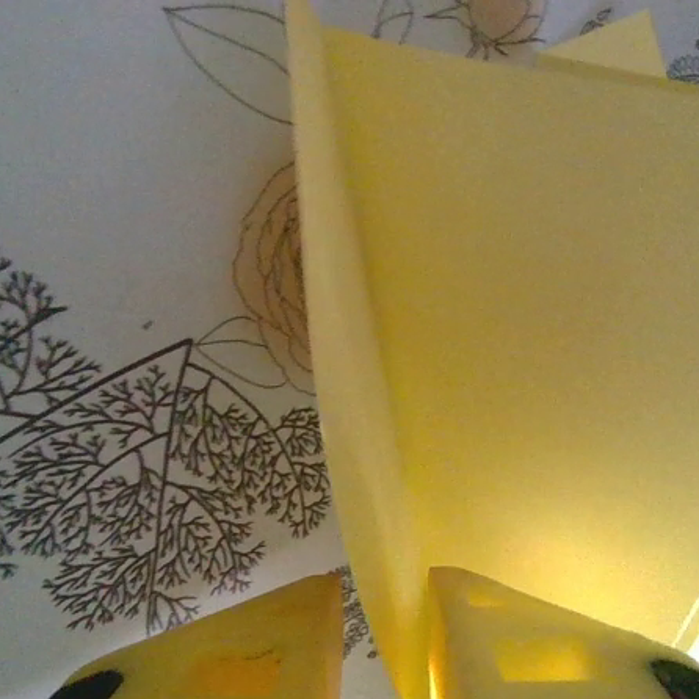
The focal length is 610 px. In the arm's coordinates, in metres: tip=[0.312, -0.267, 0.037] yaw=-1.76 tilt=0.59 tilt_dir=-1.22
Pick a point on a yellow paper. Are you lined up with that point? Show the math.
Yellow paper: at (560, 254)
Spot straight below the gripper: (344, 563)
Offset right in the picture ~ 0.040 m
Offset up in the picture ~ 0.052 m
Picture right, in the arm's axes = (cos(yaw), sin(yaw)) = (cos(-1.76), sin(-1.76)) = (-0.188, -0.982)
Picture up, in the arm's axes = (-sin(yaw), cos(yaw)) = (0.982, -0.188)
Move = offset right * picture right + offset up * picture up = 0.040 * (-0.188, -0.982) + 0.052 * (0.982, -0.188) = (0.044, -0.049) m
Goal = tip + move = (0.312, -0.267) + (0.044, -0.049) = (0.356, -0.316) m
Distance to move = sqrt(0.044**2 + (-0.049)**2) = 0.066 m
Lined up (within 0.02 m)? 0.066 >= 0.02, so no
